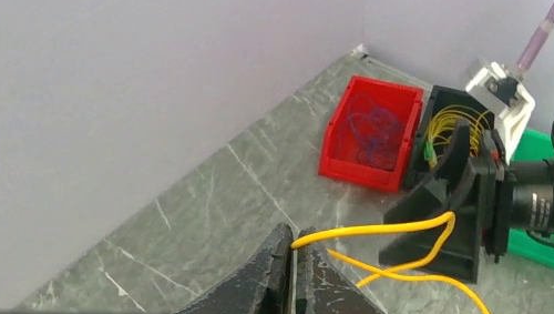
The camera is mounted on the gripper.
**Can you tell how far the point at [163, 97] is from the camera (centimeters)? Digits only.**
67.3

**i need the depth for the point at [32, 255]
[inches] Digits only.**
24.7

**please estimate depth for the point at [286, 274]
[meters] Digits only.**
0.102

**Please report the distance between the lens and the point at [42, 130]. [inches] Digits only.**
22.3

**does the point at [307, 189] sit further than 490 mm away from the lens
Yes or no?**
Yes.

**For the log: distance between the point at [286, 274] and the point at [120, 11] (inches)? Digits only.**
21.3

